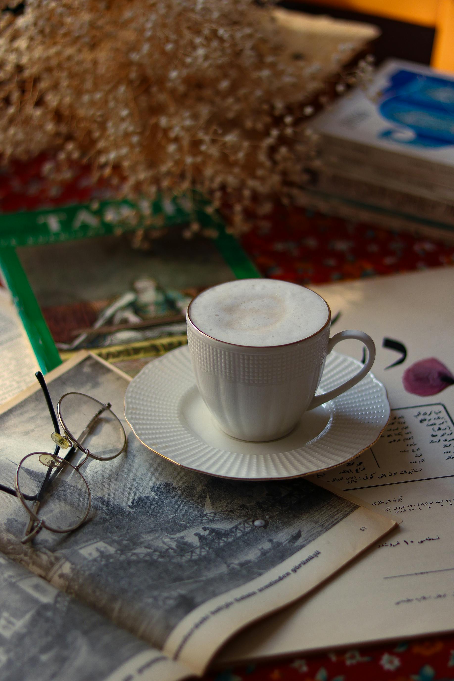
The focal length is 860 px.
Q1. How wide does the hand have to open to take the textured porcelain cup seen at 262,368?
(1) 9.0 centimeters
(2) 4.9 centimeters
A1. 1

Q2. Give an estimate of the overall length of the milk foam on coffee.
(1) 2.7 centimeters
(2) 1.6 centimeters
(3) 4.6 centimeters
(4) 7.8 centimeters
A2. 4

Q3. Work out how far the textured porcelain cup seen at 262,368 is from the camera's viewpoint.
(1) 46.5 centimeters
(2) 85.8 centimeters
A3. 1

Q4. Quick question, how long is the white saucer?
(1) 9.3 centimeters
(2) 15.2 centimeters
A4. 2

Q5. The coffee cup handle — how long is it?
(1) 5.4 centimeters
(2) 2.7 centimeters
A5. 1

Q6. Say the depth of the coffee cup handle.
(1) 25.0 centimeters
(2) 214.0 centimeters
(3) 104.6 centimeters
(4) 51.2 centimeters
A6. 4

